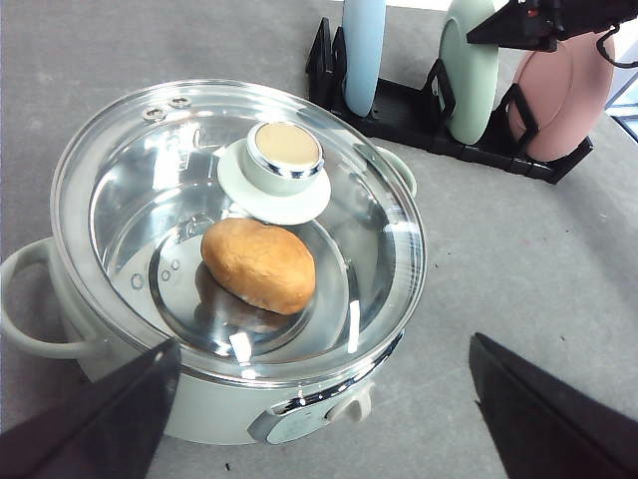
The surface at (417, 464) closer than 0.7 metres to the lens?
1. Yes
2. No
1. Yes
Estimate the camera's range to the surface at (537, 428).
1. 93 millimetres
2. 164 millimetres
1. 93 millimetres
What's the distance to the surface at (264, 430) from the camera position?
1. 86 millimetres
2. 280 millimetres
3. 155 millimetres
2. 280 millimetres
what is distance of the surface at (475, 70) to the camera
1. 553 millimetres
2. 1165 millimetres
1. 553 millimetres
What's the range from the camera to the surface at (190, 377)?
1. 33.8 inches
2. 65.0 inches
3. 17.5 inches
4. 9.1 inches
4. 9.1 inches
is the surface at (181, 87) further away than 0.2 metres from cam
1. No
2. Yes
2. Yes
